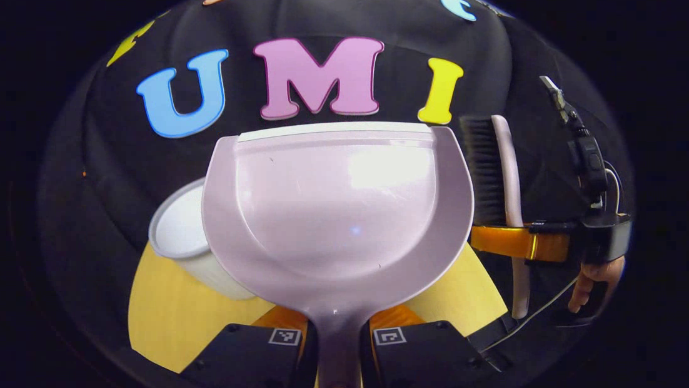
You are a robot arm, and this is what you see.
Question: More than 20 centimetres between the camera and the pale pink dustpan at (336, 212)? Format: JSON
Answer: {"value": false}

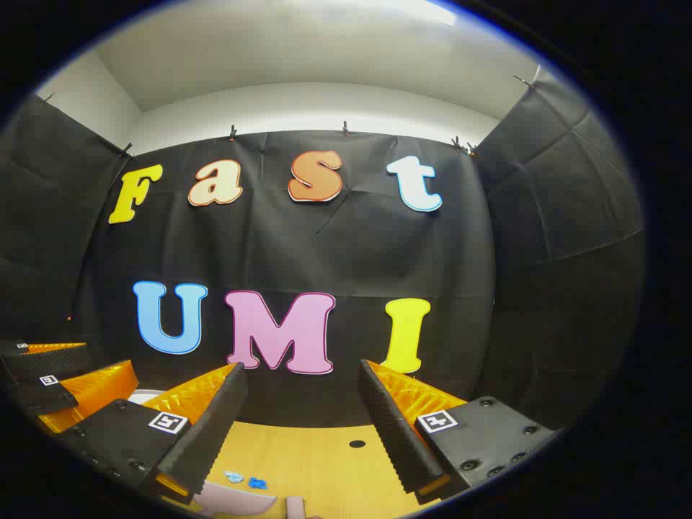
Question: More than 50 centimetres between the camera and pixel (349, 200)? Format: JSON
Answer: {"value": true}

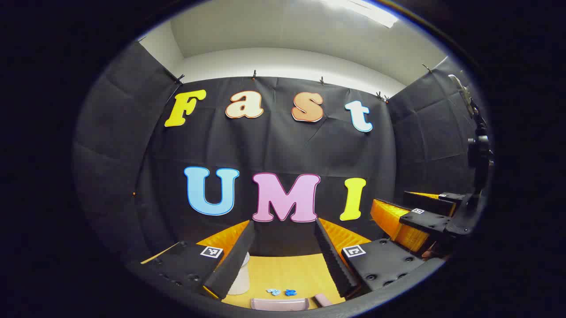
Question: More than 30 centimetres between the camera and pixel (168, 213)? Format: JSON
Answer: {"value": true}

